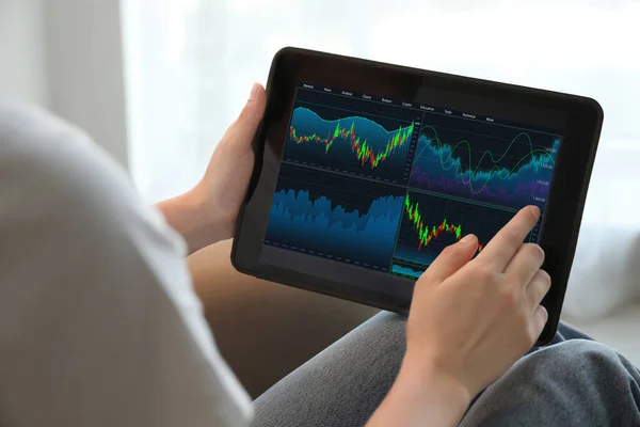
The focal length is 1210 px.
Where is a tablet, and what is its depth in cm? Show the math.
Pixel: (404, 176)
Edge pixels: (251, 186), (593, 160)
Apparent size = sqrt((593 - 251)**2 + (186 - 160)**2) = 343 px
Physical size ~ 24.6 cm
Depth = focal length * physical size / apparent size = 1210 * 24.6 / 343 = 86.8 cm
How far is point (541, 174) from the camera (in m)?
0.826
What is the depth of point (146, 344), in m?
0.553
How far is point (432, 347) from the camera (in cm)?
73.9
